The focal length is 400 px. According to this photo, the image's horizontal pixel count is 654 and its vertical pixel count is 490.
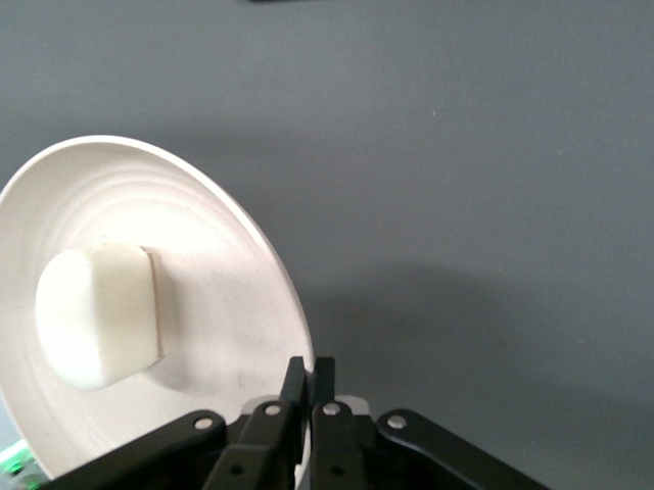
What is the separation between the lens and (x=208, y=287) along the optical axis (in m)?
0.17

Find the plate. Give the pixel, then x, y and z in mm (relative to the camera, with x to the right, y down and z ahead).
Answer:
(220,271), at (-47, 11, 170)

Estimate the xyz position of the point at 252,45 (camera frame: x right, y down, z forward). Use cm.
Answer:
(-7.7, -20.3, 39.6)

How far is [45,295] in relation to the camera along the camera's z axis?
0.16 m

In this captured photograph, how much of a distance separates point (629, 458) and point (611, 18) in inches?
14.06

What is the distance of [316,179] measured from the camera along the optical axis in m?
0.39

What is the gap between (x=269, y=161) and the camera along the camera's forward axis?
1.340 feet

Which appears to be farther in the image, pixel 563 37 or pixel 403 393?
pixel 403 393

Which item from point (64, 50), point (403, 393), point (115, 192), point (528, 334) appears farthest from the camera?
point (64, 50)

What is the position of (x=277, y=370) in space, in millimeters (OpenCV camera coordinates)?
(-22, 53, 168)

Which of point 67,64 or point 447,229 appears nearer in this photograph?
point 447,229

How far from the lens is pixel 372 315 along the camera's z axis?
0.39 meters

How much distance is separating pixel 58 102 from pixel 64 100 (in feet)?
0.04

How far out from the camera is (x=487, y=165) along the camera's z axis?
0.34 metres

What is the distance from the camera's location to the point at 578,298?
33.0 cm

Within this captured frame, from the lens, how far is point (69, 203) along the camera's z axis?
0.18 meters

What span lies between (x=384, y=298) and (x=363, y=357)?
0.220 ft

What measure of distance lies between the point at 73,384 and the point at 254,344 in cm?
7.4
